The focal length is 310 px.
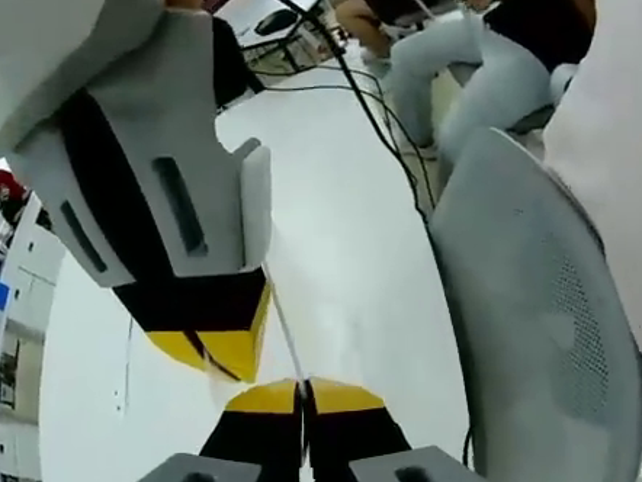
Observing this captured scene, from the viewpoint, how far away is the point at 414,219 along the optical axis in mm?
389

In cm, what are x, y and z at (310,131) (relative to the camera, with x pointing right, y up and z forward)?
(-1.9, 20.5, 55.0)

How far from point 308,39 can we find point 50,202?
2.160m

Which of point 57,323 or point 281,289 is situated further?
point 57,323

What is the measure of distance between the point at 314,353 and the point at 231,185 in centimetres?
33.7

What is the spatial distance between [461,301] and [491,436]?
16.5 cm

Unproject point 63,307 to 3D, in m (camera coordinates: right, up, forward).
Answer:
(-0.818, -0.220, 0.711)

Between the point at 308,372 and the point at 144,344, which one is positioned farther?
the point at 144,344

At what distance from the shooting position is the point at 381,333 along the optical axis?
343mm

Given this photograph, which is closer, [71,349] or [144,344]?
[144,344]

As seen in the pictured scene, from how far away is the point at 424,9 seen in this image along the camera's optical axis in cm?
114.5

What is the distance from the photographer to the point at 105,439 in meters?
0.422

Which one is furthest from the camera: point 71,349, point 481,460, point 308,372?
point 71,349

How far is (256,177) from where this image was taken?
67 mm

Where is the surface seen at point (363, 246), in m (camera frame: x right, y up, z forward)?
(0.056, -0.007, 0.402)

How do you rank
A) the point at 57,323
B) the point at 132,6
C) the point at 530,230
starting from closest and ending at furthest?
the point at 132,6, the point at 530,230, the point at 57,323

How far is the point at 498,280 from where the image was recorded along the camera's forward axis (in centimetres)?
26.3

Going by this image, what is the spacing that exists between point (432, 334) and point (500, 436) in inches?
5.78

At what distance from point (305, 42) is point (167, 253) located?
2.202m

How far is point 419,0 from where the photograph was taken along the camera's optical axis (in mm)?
1111

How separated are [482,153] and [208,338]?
0.270m

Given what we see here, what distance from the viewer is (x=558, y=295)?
191 millimetres

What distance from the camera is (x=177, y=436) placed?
37.4 centimetres
